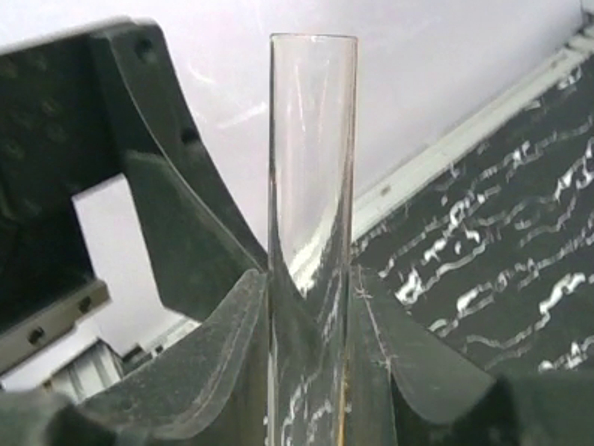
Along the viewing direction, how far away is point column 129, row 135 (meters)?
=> 0.209 m
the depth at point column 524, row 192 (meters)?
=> 0.659 m
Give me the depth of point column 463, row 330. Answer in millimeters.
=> 580 mm
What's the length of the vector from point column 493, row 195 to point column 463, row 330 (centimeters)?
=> 16.5 cm
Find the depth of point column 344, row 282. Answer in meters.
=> 0.133 m
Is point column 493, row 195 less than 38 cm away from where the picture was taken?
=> No
